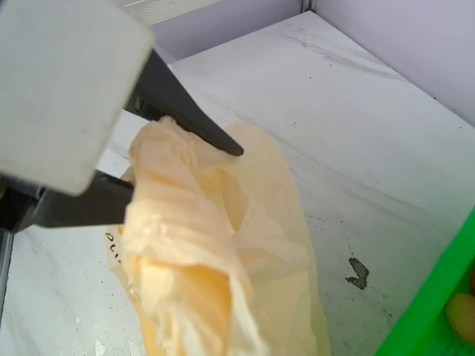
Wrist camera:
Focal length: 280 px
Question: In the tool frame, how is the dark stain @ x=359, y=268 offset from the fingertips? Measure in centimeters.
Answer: right 17.3 cm, down 18.6 cm, forward 16.2 cm

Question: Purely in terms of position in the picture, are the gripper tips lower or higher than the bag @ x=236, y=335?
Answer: higher

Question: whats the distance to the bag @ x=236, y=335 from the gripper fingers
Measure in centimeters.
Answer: 2.7 cm

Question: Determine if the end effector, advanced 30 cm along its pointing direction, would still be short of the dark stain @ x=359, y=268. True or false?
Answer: false

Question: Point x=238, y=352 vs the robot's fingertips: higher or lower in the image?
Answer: lower

